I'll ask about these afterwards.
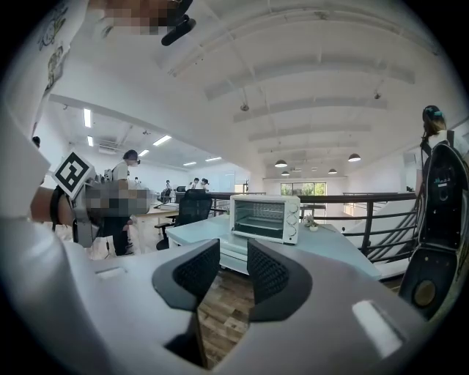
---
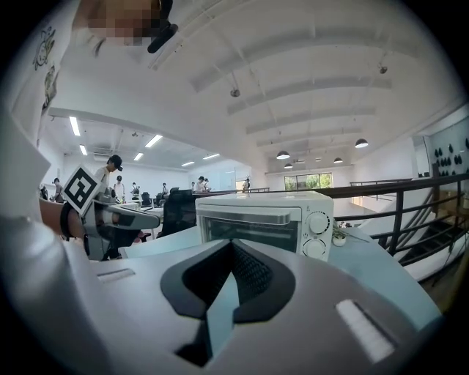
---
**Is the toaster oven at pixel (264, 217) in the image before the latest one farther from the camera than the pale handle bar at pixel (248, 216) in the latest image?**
Yes

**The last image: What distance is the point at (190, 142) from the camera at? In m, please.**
2.45 meters

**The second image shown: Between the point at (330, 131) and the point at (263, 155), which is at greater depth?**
The point at (263, 155)

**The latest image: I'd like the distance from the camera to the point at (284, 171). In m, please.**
5.62 meters

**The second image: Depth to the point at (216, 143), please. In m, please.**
3.25 meters

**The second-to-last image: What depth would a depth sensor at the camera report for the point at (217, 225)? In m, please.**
0.93 meters

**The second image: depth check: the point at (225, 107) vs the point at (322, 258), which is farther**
The point at (225, 107)

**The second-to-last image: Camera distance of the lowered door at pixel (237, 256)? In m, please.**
0.45 meters

